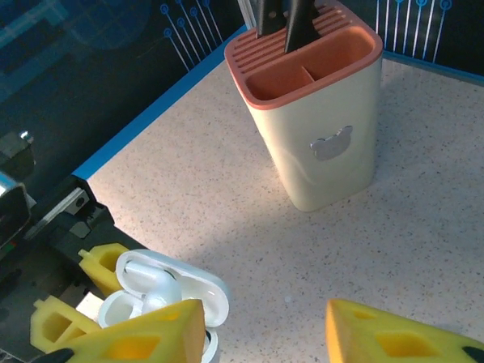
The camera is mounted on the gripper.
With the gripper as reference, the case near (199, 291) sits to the left.
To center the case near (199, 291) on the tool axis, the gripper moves 2.9 centimetres to the left and 2.7 centimetres down.
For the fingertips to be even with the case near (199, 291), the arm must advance 4.0 centimetres.
